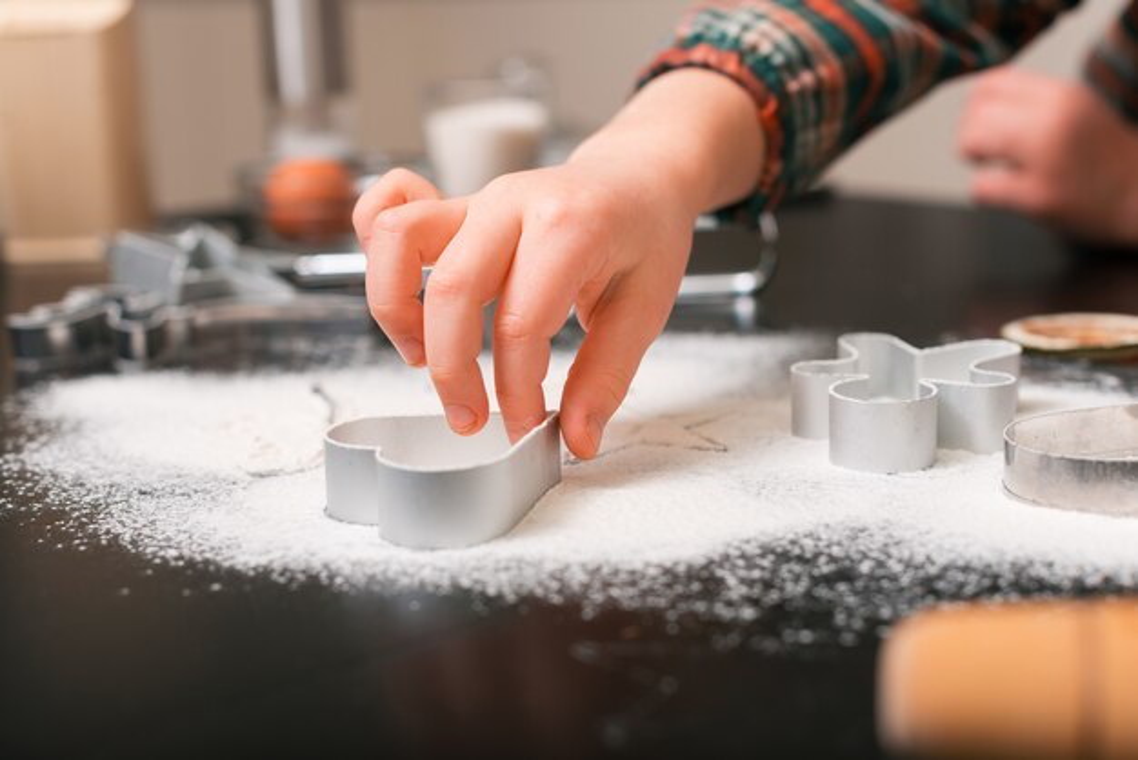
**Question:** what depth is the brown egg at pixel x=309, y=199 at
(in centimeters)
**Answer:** 121.6 centimeters

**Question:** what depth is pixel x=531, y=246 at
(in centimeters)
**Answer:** 69.7 centimeters

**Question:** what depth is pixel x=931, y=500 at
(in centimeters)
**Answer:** 68.8 centimeters

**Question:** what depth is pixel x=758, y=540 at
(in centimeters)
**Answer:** 65.8 centimeters

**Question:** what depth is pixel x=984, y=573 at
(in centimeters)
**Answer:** 62.8 centimeters

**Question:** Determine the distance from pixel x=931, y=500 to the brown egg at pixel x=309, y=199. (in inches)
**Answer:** 23.8 inches

